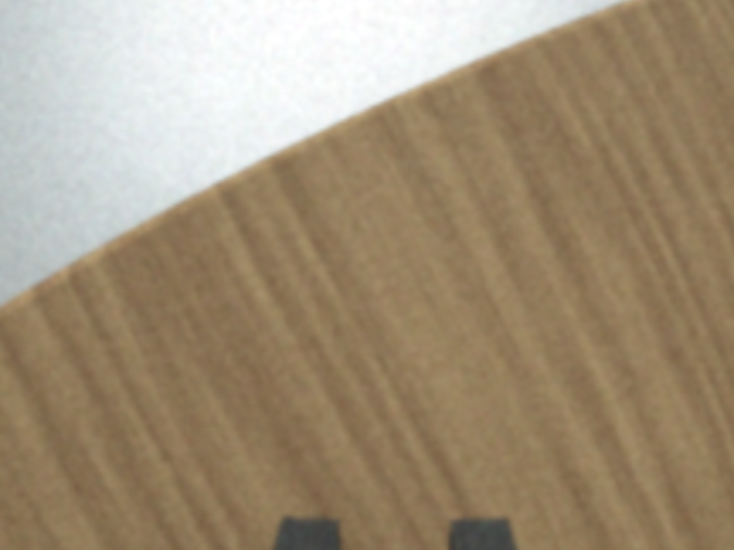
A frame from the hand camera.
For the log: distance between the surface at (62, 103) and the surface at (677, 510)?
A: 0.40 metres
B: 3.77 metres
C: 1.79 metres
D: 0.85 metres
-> D
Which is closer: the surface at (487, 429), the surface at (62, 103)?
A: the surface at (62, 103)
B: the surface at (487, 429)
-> B
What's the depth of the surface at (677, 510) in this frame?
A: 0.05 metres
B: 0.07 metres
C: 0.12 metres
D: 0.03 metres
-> C
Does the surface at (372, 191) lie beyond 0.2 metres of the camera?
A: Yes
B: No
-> B
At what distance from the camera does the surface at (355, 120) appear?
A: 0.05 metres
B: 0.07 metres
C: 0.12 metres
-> C
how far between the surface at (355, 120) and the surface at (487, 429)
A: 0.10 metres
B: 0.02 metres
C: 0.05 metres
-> C
